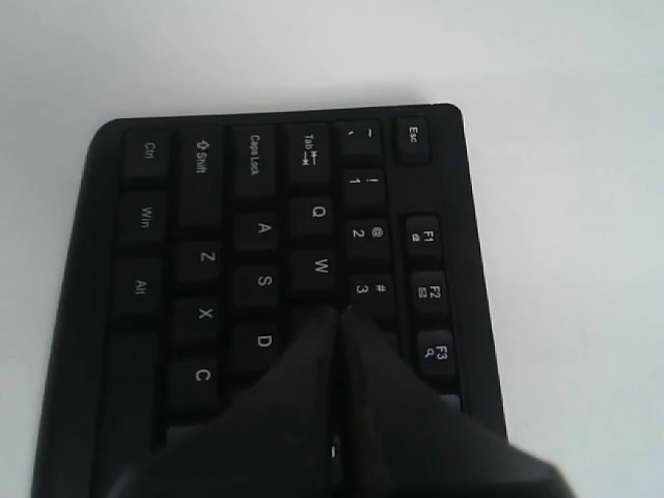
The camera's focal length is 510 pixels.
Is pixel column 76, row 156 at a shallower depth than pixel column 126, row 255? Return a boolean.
False

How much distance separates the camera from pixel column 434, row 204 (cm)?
18.0 cm.

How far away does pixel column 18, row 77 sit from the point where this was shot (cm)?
21.3 cm.

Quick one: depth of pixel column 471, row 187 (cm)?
18.3 cm.

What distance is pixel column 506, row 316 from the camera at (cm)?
18.8 cm.

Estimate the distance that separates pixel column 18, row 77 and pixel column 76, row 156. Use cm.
4.6 cm.

